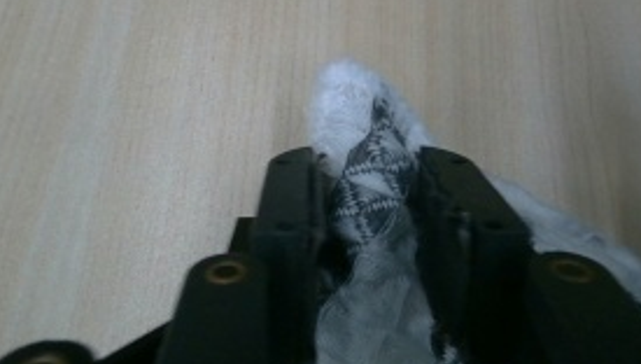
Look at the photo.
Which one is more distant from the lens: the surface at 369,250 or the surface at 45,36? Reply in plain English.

Farther: the surface at 45,36

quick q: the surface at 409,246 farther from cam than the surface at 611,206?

No.

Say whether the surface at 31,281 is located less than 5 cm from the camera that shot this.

No.

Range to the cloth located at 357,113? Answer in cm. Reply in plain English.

8.8 cm, roughly.

